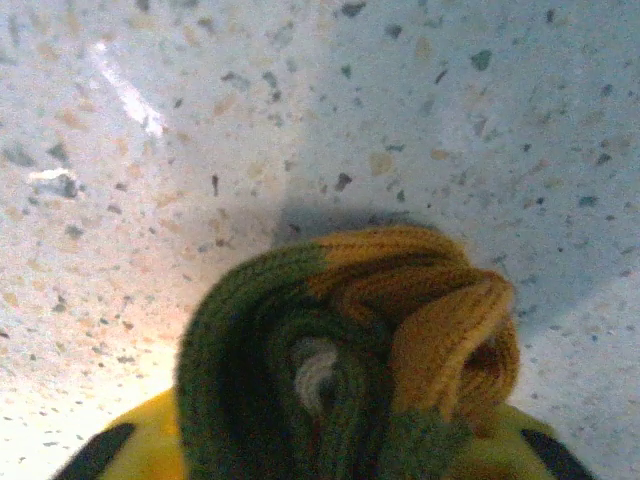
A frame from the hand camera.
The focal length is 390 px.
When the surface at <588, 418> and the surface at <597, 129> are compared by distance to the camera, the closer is the surface at <597, 129>.
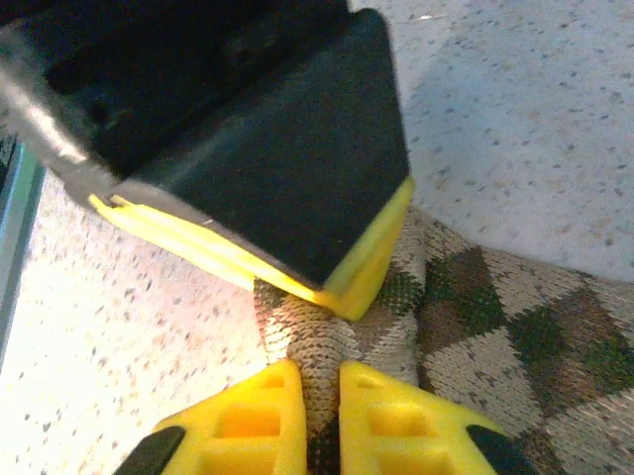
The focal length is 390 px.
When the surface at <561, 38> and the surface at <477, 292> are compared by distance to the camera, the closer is the surface at <477, 292>.
